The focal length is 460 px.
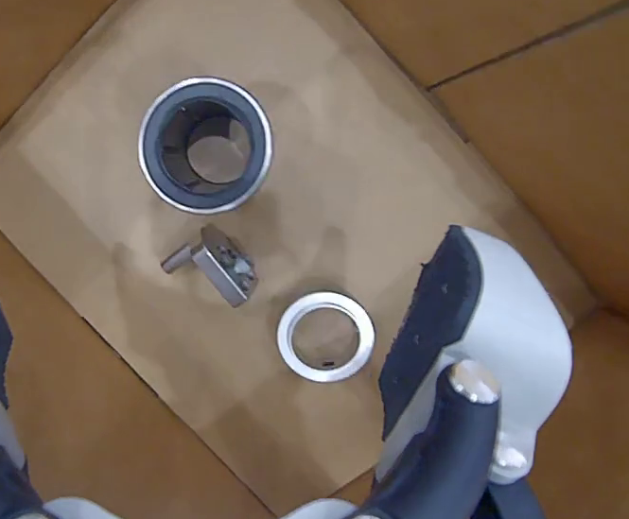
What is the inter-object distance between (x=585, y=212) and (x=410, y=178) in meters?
0.08

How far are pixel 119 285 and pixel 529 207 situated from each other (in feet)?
0.73

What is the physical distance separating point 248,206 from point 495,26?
5.36 inches

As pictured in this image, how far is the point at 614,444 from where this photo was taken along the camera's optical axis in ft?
0.65

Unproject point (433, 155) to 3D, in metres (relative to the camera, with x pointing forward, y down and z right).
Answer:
(0.244, -0.053, 0.059)

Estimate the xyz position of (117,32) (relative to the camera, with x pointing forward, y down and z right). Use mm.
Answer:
(213, -118, -101)

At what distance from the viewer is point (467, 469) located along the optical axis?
0.07 meters

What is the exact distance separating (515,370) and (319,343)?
17.7cm

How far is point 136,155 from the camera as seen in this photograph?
0.746 ft

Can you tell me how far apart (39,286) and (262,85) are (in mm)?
162

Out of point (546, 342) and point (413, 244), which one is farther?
point (413, 244)

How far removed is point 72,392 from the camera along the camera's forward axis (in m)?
0.20

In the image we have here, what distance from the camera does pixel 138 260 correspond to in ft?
0.79

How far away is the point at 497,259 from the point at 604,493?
0.14 meters

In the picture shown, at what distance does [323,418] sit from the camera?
270 millimetres

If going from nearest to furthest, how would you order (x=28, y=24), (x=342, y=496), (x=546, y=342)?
(x=546, y=342)
(x=28, y=24)
(x=342, y=496)

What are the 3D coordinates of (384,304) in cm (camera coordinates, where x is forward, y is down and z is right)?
(25.9, 2.5, 3.5)

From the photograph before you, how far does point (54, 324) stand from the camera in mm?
216

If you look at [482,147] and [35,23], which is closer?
[35,23]

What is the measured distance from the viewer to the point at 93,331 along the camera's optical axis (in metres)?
0.24

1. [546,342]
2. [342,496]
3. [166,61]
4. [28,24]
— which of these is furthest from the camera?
[342,496]

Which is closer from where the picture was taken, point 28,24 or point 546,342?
point 546,342

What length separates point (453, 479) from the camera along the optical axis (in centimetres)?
7.3
